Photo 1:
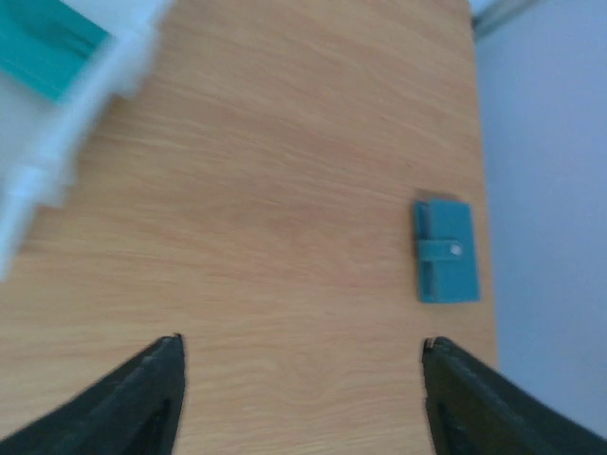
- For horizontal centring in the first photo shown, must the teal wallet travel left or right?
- left
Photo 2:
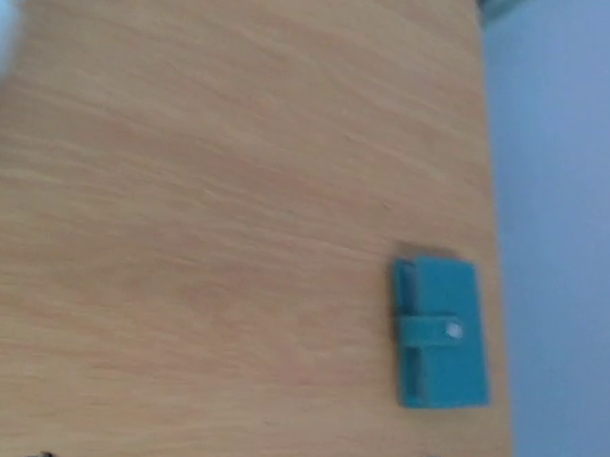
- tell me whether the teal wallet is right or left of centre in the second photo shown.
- right
